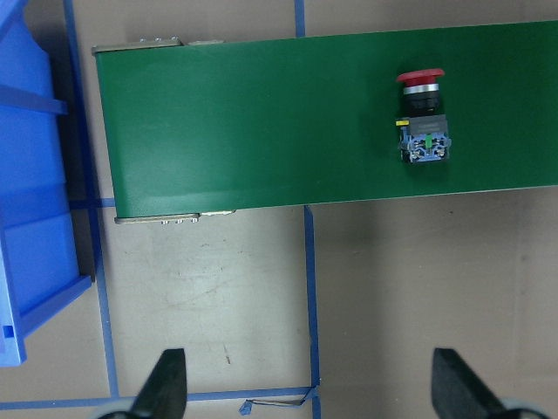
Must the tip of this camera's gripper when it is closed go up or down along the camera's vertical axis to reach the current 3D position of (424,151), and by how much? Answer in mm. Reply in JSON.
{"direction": "up", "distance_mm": 110}

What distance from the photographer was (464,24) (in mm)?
427

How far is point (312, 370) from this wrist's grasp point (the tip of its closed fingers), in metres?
0.348

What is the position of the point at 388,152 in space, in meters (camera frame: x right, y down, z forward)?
(0.100, -0.055, 0.377)

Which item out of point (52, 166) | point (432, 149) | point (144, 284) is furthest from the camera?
point (144, 284)

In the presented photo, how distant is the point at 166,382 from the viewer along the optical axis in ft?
0.399

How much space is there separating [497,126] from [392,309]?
0.747ft

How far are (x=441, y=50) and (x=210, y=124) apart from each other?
220mm

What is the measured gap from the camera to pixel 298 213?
1.489ft

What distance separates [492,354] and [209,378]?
33.8cm

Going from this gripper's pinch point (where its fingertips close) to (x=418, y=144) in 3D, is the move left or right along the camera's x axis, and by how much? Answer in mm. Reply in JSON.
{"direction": "right", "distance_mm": 109}

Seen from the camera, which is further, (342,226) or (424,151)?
(342,226)

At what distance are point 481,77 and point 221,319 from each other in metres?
0.369

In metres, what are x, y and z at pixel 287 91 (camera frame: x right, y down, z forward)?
(0.005, -0.109, 0.368)

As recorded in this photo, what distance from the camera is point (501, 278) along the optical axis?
469mm

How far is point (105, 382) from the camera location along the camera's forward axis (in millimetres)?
479

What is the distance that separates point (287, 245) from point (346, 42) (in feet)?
0.721

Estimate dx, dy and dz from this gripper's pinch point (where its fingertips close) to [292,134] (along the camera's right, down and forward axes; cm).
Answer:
(-0.2, -12.8, 21.4)

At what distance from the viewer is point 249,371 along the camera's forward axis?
1.575 ft

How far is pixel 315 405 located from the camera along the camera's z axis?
487 millimetres

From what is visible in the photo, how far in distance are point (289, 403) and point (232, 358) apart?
9.0 cm

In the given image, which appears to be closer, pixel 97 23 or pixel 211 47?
pixel 211 47

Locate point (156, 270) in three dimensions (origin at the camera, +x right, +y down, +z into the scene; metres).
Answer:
(-0.142, 0.067, 0.461)

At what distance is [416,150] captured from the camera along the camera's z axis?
0.358 m

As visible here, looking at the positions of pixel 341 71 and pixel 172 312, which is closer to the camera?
pixel 341 71

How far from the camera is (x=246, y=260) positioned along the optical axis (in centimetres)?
46.1

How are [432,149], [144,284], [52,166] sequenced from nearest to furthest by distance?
[432,149]
[52,166]
[144,284]
